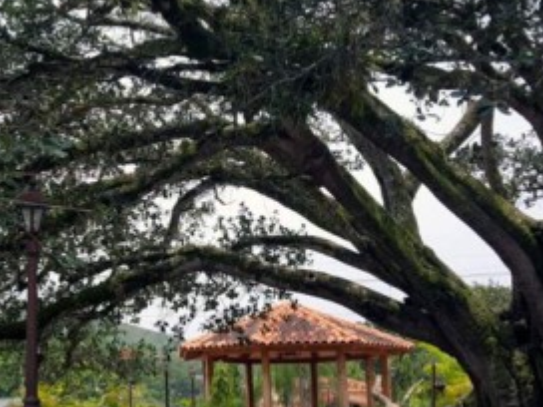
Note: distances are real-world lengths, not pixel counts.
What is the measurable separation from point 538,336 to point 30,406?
6.70m

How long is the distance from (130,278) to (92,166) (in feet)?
5.58

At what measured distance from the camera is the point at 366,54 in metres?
8.89

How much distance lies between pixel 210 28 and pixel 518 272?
16.6ft

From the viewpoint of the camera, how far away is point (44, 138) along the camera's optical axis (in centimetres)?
780

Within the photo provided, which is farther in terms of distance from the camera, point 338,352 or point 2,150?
point 338,352

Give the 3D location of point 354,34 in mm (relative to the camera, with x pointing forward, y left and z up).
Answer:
(8543, -696, 1418)

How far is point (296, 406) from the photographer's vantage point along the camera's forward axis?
49.6 m

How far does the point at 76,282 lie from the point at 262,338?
13198 mm

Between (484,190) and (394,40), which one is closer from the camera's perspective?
(394,40)

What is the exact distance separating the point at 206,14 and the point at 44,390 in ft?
77.3

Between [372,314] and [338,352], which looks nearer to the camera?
[372,314]

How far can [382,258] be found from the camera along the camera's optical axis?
44.3ft

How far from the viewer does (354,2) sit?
28.3 ft

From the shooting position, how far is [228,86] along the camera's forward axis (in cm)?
960

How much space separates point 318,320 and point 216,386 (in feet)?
14.4

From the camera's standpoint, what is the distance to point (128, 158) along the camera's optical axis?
12.6 meters

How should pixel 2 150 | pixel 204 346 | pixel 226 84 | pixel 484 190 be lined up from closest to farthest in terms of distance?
pixel 2 150
pixel 226 84
pixel 484 190
pixel 204 346

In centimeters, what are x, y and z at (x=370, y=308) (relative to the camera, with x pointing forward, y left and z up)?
(1399, -135, -143)

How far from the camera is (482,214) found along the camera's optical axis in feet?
40.4

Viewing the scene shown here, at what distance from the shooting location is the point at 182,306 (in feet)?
53.7

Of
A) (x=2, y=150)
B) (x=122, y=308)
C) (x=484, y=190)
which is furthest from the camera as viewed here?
(x=122, y=308)

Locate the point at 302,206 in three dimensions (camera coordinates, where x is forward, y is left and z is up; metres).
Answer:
(14.06, -0.43, -0.04)
